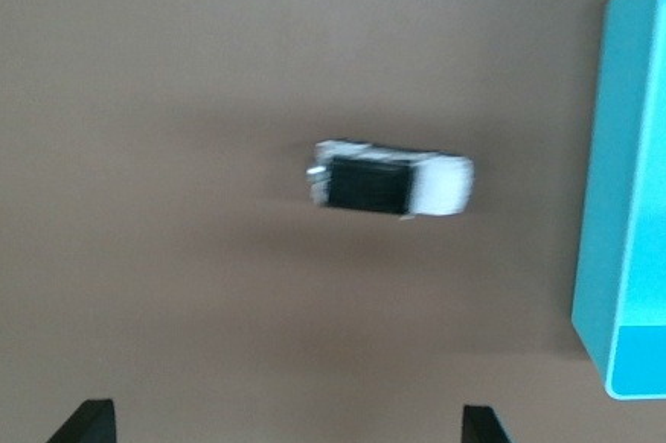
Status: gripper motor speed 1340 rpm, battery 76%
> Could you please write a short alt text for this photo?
A small black and white object lies on a plain brownish surface beside a bright blue container.
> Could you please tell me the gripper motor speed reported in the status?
1340 rpm
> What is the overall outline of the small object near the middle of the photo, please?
Roughly rectangular
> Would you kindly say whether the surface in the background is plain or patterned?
Plain, with soft shadows
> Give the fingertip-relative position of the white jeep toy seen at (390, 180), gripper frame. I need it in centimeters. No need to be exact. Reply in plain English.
6 centimetres right, 4 centimetres up and 29 centimetres forward from the fingertips.
